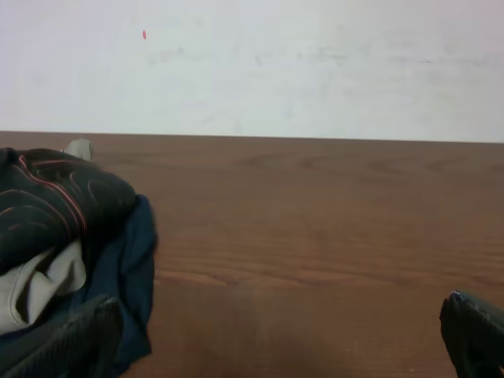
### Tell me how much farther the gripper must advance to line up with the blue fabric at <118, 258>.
About 17.8 cm

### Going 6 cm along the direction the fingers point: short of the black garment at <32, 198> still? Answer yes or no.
Yes

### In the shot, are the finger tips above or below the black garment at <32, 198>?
Below

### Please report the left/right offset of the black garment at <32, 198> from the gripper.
18.6 cm left

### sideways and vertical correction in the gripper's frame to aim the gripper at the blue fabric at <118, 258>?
14.9 cm left, 12.0 cm down

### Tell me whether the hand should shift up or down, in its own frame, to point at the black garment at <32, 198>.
Down

